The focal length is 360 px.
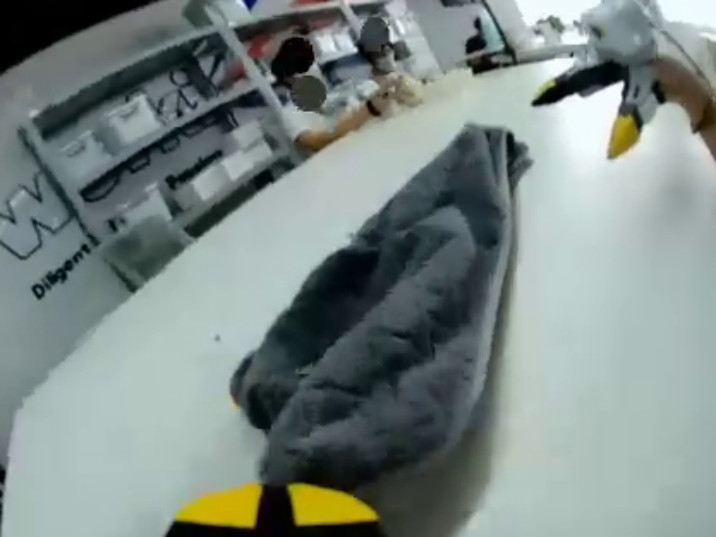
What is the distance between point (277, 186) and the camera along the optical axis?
3.492 ft

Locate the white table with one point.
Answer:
(643,422)

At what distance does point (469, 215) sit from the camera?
13.09 inches

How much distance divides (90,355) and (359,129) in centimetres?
118.5

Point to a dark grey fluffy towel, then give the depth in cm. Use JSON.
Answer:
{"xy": [394, 319], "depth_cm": 21.1}

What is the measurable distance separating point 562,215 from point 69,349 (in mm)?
2661

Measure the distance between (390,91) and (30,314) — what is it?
8.106 ft

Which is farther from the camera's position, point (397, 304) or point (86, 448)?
point (86, 448)

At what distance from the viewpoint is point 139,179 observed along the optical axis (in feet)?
7.378

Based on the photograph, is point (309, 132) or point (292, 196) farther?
point (309, 132)

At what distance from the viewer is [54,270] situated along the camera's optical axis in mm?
1782

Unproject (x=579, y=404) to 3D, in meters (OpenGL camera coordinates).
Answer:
(0.139, -0.074, -0.178)

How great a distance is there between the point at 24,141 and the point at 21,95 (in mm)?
417

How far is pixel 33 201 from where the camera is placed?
166.0 cm

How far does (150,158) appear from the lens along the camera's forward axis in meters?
2.300

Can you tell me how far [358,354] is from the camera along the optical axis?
0.201m

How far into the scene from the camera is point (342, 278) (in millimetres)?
317

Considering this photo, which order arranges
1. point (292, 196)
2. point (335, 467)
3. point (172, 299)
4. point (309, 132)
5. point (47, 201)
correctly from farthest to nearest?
point (47, 201), point (309, 132), point (292, 196), point (172, 299), point (335, 467)

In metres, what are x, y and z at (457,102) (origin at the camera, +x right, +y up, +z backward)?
(0.348, 0.553, -1.080)
